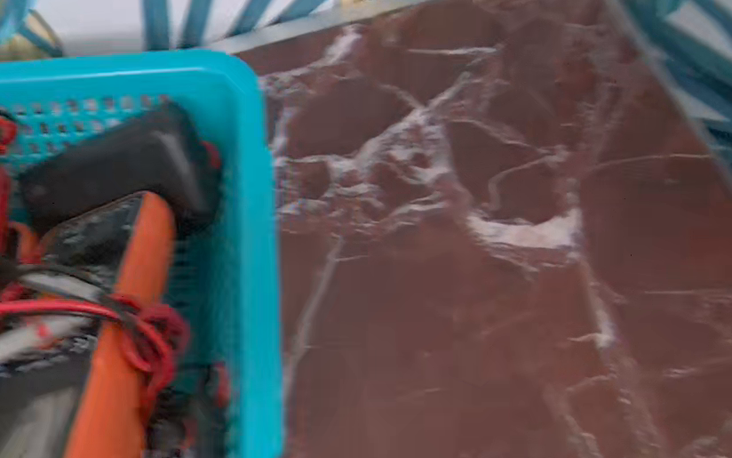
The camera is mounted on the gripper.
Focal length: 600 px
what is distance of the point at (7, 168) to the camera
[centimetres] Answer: That's 33.6 centimetres.
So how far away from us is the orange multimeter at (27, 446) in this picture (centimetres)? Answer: About 18.8 centimetres.
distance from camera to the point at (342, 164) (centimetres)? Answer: I'd estimate 43.3 centimetres.
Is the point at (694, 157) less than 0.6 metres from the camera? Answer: Yep.
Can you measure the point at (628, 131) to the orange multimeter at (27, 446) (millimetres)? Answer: Roughly 421 millimetres in a straight line.
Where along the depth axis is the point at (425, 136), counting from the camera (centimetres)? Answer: Roughly 45.2 centimetres.
